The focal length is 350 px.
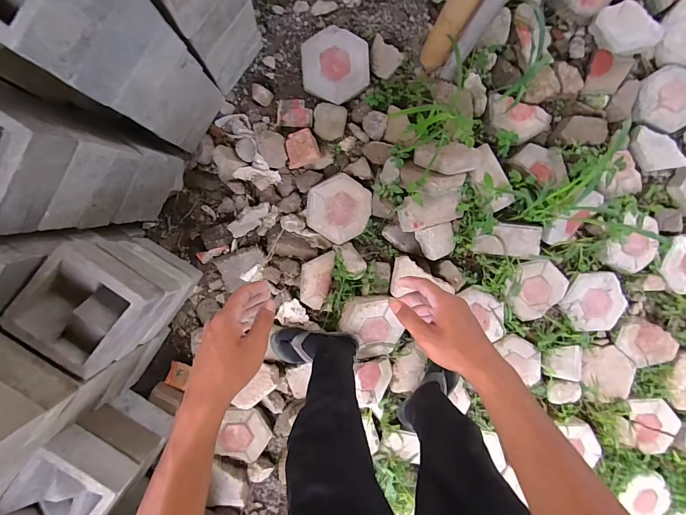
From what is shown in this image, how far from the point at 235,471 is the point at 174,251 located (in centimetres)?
72.5

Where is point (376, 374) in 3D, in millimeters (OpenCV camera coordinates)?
(105, 370, 1098)

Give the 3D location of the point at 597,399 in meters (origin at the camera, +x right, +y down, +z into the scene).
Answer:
(0.878, 0.489, 1.195)

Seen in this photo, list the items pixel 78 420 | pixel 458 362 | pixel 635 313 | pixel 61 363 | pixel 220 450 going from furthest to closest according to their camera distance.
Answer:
pixel 635 313 > pixel 220 450 > pixel 78 420 > pixel 61 363 > pixel 458 362

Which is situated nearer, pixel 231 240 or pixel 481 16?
pixel 481 16

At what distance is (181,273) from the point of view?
3.101ft

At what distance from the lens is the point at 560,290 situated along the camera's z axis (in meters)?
1.150

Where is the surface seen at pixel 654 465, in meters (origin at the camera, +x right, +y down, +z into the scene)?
(1.110, 0.742, 1.234)

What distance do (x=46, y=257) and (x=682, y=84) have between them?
1789 millimetres

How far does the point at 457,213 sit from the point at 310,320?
1.930 feet

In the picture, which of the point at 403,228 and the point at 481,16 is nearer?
the point at 481,16

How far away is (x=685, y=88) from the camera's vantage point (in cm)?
109.0

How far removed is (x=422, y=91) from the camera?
109.1 centimetres

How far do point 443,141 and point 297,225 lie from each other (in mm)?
504

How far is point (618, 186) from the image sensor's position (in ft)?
3.720

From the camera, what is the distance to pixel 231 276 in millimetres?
1112

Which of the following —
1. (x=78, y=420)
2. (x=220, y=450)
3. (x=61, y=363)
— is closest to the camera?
(x=61, y=363)

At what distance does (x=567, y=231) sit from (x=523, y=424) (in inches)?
39.95

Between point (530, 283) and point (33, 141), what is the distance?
1296 millimetres

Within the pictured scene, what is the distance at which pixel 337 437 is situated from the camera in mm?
704

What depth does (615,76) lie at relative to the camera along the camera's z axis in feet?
3.631

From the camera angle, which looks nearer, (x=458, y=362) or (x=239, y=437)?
(x=458, y=362)

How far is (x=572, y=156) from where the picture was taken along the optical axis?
1.124 m
